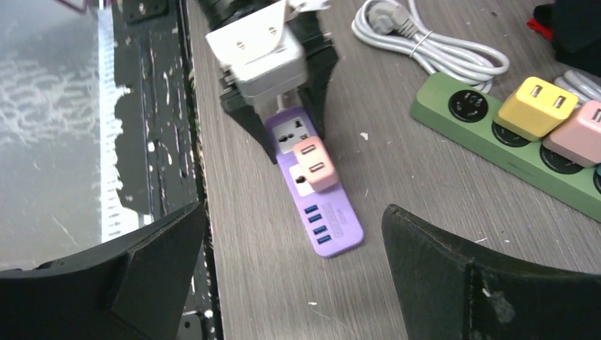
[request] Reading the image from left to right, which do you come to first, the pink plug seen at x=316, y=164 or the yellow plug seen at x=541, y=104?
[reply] the pink plug
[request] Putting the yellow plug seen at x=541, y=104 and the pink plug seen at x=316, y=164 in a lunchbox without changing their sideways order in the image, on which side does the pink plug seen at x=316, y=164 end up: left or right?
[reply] left
